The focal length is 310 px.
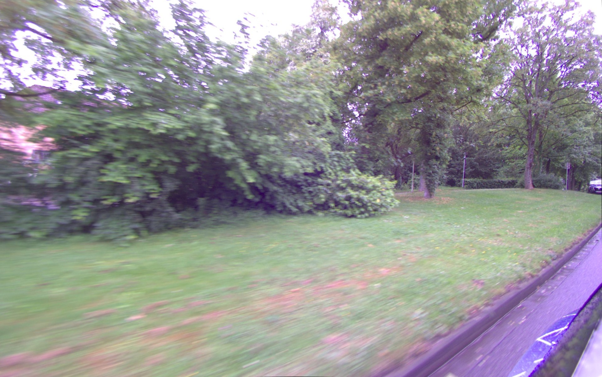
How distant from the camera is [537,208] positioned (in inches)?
563

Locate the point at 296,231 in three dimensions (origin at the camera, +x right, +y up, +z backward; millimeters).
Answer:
(-8, -1074, -7444)

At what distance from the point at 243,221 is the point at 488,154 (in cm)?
3730

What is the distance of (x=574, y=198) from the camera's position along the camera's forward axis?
21.1 m

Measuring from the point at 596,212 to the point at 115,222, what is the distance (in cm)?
1842

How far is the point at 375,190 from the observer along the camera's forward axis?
10281mm

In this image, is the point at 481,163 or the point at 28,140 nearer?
the point at 28,140

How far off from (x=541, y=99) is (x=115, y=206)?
91.5 feet

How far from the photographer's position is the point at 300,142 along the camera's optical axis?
11019 mm

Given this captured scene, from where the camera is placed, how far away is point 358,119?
14.2 meters

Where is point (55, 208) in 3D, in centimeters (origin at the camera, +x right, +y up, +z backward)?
(-489, -45, -630)

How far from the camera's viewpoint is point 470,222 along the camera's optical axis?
9.67 metres

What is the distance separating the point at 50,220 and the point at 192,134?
3.06 m

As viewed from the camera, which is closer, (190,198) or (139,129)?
(139,129)

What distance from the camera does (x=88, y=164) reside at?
19.1ft

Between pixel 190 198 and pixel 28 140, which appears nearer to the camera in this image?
pixel 28 140

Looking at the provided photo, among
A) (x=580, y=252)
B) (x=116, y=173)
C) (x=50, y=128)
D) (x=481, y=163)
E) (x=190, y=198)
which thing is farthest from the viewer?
(x=481, y=163)

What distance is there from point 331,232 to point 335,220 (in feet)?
6.86

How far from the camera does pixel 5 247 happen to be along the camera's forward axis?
17.4 feet

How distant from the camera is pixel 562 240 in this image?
7.30 meters

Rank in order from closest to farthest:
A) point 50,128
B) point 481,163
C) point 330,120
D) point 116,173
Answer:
1. point 116,173
2. point 50,128
3. point 330,120
4. point 481,163

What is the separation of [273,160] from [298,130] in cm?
346

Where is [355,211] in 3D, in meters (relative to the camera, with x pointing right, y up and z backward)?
(1.91, -0.85, -10.22)
